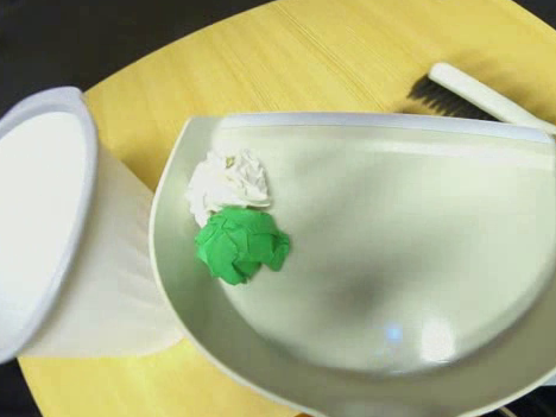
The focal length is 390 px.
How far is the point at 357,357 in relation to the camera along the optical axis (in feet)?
0.465

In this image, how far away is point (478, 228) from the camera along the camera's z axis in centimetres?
14.9

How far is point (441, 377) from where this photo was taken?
124 mm

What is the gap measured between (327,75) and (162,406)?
1.550 feet

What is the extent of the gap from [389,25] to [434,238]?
1.548 ft

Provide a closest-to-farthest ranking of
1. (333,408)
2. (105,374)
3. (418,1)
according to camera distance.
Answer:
(333,408), (105,374), (418,1)

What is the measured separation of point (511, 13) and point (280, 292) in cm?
63.8

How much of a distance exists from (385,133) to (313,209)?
0.053 metres

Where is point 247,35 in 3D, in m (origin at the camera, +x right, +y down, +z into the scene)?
(-0.062, -0.294, 0.519)

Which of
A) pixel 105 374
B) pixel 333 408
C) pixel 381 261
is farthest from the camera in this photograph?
pixel 105 374

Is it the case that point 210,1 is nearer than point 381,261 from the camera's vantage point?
No

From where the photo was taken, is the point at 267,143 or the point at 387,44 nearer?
the point at 267,143

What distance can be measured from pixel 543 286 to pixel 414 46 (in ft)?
1.462

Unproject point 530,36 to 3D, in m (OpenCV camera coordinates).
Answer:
(0.363, -0.327, 0.442)

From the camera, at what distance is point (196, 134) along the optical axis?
182 mm

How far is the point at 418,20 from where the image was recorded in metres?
0.484

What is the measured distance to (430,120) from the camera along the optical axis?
16.3 centimetres

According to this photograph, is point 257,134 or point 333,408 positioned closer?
point 333,408

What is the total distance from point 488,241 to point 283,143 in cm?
10.9

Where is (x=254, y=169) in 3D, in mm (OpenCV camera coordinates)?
(-11, -21, 180)

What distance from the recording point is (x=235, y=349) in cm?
13.8

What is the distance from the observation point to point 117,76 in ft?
1.788

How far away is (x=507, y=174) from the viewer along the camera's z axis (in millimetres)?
153
